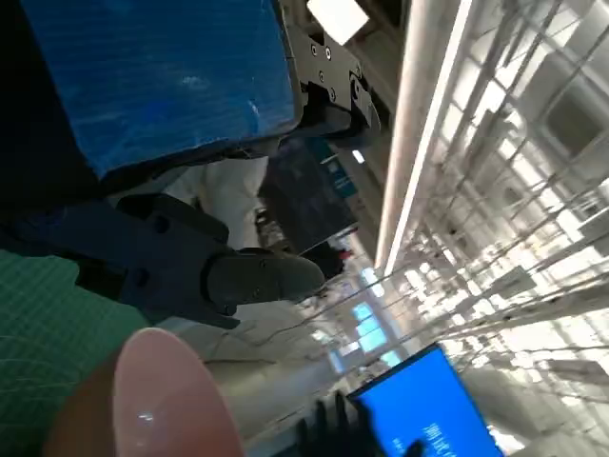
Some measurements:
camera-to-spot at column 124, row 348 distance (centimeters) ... 27.0
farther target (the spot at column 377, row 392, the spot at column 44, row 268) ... spot at column 377, row 392
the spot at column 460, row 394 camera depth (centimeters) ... 110.6
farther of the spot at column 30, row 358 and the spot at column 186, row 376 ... spot at column 186, row 376
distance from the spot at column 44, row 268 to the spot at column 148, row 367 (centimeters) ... 14.5
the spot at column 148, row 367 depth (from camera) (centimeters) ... 32.7
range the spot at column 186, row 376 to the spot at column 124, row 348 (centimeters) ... 10.3
